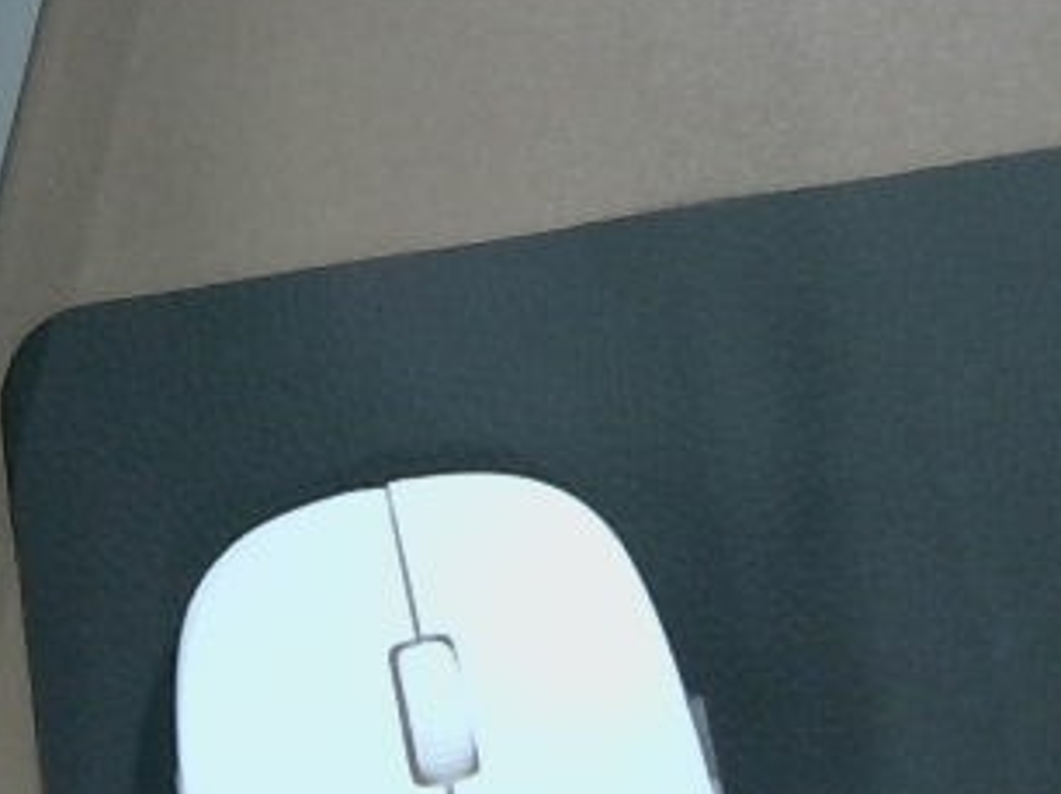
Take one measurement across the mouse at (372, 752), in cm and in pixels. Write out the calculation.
Actual span ≈ 5.7 cm
Edge pixels: (178, 752), (709, 752)
Apparent span = 709 - 178 = 531 px
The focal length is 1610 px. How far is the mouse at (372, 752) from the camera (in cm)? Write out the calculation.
Depth = focal length · actual span / apparent span = 1610 · 5.7 / 531 = 17.3 cm
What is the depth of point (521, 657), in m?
0.176
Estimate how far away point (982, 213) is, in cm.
22.1
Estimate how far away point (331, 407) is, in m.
0.208
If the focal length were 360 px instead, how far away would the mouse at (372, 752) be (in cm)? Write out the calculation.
Depth = focal length · actual span / apparent span = 360 · 5.7 / 531 = 3.9 cm
